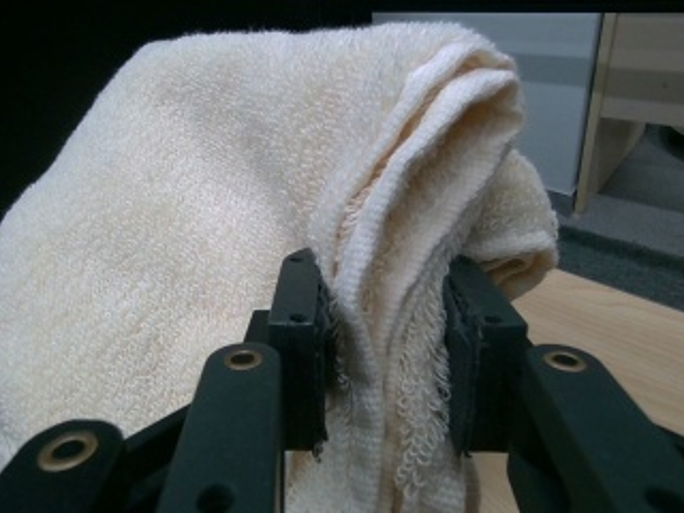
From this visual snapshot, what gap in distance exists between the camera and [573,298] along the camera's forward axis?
44.3cm

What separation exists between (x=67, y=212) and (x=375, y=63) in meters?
0.105

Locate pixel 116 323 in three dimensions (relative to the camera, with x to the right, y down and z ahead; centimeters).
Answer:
(-5.8, 1.7, 11.9)

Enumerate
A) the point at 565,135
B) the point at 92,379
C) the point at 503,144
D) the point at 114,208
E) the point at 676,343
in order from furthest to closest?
the point at 565,135 → the point at 676,343 → the point at 114,208 → the point at 92,379 → the point at 503,144

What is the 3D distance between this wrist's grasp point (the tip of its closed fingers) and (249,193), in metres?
0.041

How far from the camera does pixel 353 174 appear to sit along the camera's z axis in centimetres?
9.1

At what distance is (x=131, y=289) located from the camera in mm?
124

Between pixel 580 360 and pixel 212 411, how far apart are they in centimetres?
5.4

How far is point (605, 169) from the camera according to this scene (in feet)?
4.846

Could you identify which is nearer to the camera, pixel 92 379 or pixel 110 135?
pixel 92 379

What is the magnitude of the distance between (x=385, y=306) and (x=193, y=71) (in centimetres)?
9.6

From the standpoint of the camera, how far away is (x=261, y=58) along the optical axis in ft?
0.386

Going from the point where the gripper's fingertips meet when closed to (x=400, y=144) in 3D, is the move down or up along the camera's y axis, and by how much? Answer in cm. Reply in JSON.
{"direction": "up", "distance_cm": 2.7}

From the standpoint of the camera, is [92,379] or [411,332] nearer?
[411,332]

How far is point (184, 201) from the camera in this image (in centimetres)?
13.1

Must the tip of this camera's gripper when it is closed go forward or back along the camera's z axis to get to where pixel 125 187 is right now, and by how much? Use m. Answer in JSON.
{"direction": "forward", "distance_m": 0.025}

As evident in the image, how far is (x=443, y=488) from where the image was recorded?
0.087 m

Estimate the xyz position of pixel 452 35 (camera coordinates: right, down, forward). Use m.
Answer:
(0.021, -0.042, 0.088)

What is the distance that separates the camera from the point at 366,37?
9.5cm

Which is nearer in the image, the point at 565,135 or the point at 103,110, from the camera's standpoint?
the point at 103,110

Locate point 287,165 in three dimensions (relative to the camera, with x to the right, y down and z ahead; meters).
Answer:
(-0.013, -0.022, 0.111)

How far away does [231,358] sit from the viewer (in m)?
0.071

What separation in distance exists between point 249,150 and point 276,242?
27 millimetres

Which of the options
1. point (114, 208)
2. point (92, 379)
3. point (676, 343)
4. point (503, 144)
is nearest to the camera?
point (503, 144)

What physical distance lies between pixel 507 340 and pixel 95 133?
14.0cm

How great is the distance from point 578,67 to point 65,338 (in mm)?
1379

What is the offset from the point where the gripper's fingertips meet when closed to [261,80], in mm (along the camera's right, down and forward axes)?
(-27, -51, 4)
